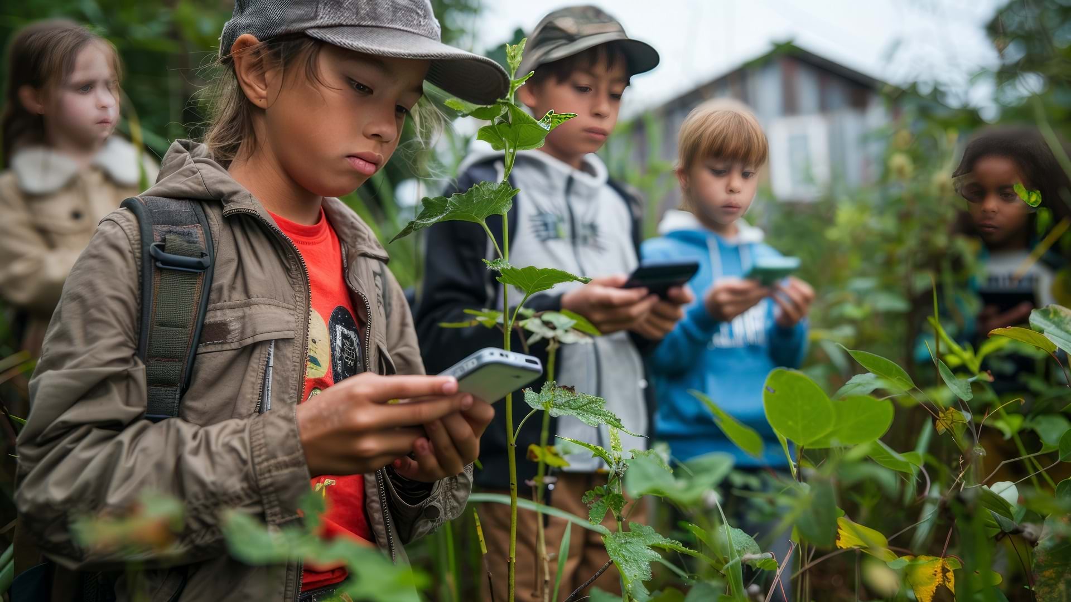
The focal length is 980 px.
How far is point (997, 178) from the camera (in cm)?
139.4
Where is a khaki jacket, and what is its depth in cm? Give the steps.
Pixel: (217, 401)
Edges: (95, 568), (330, 198)
Apparent span = √((330 - 95)² + (568 - 198)²) = 438 px
Physical span ≈ 42.5 cm
Distance from the camera = focal length × physical span / apparent span = 980 × 42.5 / 438 = 95.1 cm
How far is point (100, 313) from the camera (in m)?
0.945
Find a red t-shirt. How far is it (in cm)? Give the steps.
Pixel: (330, 369)
Edges: (321, 212), (343, 578)
Apparent span = √((343 - 321)² + (578 - 212)²) = 367 px
Physical span ≈ 42.7 cm
Distance from the camera = focal length × physical span / apparent span = 980 × 42.7 / 367 = 114.0 cm
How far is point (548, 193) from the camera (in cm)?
165.8
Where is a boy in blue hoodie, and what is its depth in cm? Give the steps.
Pixel: (723, 292)
Edges: (720, 100), (739, 466)
Apparent span = √((739 - 720)² + (466 - 100)²) = 366 px
Physical span ≈ 69.4 cm
Distance from the camera = focal length × physical span / apparent span = 980 × 69.4 / 366 = 185.8 cm
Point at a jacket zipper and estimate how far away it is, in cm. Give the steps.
Pixel: (304, 336)
Edges: (279, 227), (298, 597)
Apparent span = √((298 - 279)² + (597 - 227)²) = 370 px
Physical span ≈ 40.0 cm
Distance from the camera = focal length × physical span / apparent span = 980 × 40.0 / 370 = 105.9 cm
